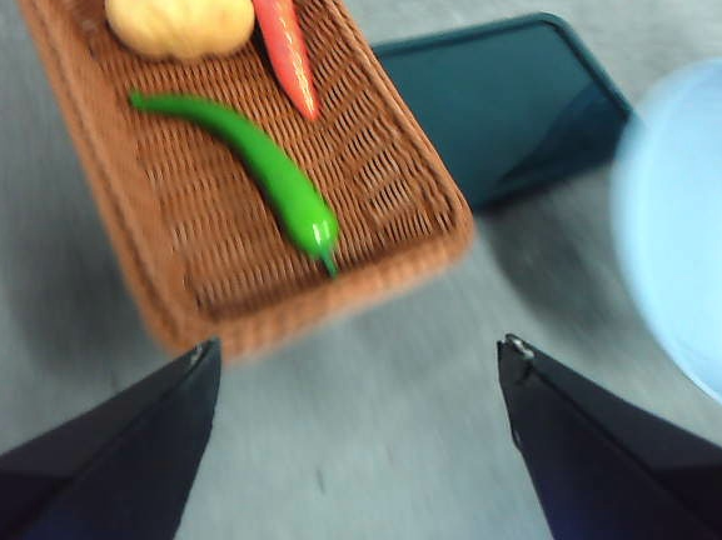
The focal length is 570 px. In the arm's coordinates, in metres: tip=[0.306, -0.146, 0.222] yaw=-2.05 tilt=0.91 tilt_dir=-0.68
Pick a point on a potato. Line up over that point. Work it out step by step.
Potato: at (180, 5)
Spot straight below the gripper: (269, 481)
Gap right in the image ≈ -0.084 m
Gap up in the image ≈ 0.266 m
Image right, in the arm's axes = (cos(yaw), sin(yaw)) = (cos(-2.05), sin(-2.05)) = (-0.461, -0.887)
Image up, in the arm's axes = (-sin(yaw), cos(yaw)) = (0.887, -0.461)
Move = gap right × image right + gap up × image up = -0.084 × (-0.461, -0.887) + 0.266 × (0.887, -0.461) = (0.275, -0.048) m
Target = tip + move = (0.306, -0.146) + (0.275, -0.048) = (0.581, -0.194) m
Length of the move = √(0.275² + (-0.048)²) = 0.279 m
Lined up already (within 0.02 m)? 0.279 ≥ 0.02, so no
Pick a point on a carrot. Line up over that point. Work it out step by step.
Carrot: at (274, 15)
Spot straight below the gripper: (269, 481)
Gap right in the image ≈ -0.026 m
Gap up in the image ≈ 0.285 m
Image right, in the arm's axes = (cos(yaw), sin(yaw)) = (cos(-2.05), sin(-2.05)) = (-0.461, -0.887)
Image up, in the arm's axes = (-sin(yaw), cos(yaw)) = (0.887, -0.461)
Move = gap right × image right + gap up × image up = -0.026 × (-0.461, -0.887) + 0.285 × (0.887, -0.461) = (0.265, -0.108) m
Target = tip + move = (0.306, -0.146) + (0.265, -0.108) = (0.571, -0.254) m
Length of the move = √(0.265² + (-0.108)²) = 0.286 m
Lined up already (within 0.02 m)? 0.286 ≥ 0.02, so no
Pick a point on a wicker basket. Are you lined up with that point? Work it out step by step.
Wicker basket: at (397, 153)
Spot straight below the gripper: (269, 481)
Gap right in the image ≈ 0.061 m
Gap up in the image ≈ 0.192 m
Image right, in the arm's axes = (cos(yaw), sin(yaw)) = (cos(-2.05), sin(-2.05)) = (-0.461, -0.887)
Image up, in the arm's axes = (-sin(yaw), cos(yaw)) = (0.887, -0.461)
Move = gap right × image right + gap up × image up = 0.061 × (-0.461, -0.887) + 0.192 × (0.887, -0.461) = (0.142, -0.143) m
Target = tip + move = (0.306, -0.146) + (0.142, -0.143) = (0.448, -0.289) m
Length of the move = √(0.142² + (-0.143)²) = 0.202 m
Lined up (within 0.02 m)? 0.202 ≥ 0.02, so no
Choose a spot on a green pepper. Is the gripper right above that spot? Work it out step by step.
Green pepper: at (253, 161)
Spot straight below the gripper: (269, 481)
Gap right in the image ≈ -0.029 m
Gap up in the image ≈ 0.179 m
Image right, in the arm's axes = (cos(yaw), sin(yaw)) = (cos(-2.05), sin(-2.05)) = (-0.461, -0.887)
Image up, in the arm's axes = (-sin(yaw), cos(yaw)) = (0.887, -0.461)
Move = gap right × image right + gap up × image up = -0.029 × (-0.461, -0.887) + 0.179 × (0.887, -0.461) = (0.172, -0.057) m
Target = tip + move = (0.306, -0.146) + (0.172, -0.057) = (0.478, -0.203) m
Length of the move = √(0.172² + (-0.057)²) = 0.181 m
Lined up (within 0.02 m)? 0.181 ≥ 0.02, so no
